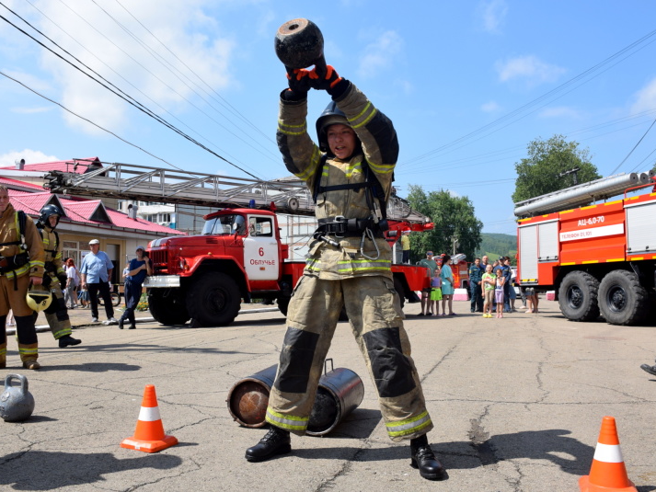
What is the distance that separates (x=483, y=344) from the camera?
360 inches

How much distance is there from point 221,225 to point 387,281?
1011 cm

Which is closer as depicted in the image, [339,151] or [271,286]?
[339,151]

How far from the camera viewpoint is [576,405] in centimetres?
488

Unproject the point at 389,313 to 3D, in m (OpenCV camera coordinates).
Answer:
(0.35, 0.38, 3.34)

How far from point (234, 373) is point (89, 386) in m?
1.47

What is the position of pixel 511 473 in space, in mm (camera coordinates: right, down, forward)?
(985, 1223, 3173)

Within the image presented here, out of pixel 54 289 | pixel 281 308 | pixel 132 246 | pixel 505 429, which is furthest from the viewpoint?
pixel 132 246

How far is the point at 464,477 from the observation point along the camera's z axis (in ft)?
10.2

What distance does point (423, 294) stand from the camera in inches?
640

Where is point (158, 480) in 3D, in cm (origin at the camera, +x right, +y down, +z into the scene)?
(-87, 120, 298)

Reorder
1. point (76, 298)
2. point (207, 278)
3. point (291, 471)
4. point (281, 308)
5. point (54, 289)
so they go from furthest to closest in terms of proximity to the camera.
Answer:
1. point (76, 298)
2. point (281, 308)
3. point (207, 278)
4. point (54, 289)
5. point (291, 471)

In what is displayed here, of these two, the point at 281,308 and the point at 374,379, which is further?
the point at 281,308

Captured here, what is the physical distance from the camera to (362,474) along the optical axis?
3123 mm

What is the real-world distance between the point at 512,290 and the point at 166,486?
1807 cm

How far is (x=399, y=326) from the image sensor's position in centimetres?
335

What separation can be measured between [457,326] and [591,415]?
8005mm

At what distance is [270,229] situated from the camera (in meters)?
13.4

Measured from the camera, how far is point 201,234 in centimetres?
1351

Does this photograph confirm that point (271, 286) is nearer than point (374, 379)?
No

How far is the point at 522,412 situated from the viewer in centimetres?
461

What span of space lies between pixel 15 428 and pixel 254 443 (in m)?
1.69

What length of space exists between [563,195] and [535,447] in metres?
13.2
